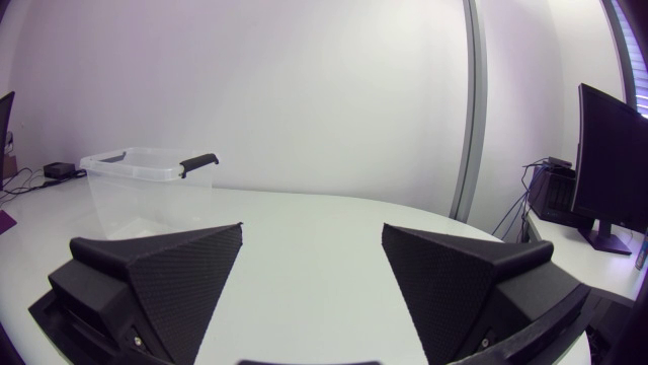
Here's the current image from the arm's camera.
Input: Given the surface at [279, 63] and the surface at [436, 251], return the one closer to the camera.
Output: The surface at [436, 251]
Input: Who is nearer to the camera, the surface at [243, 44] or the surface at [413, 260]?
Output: The surface at [413, 260]
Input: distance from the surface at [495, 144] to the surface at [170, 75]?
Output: 140.5 cm
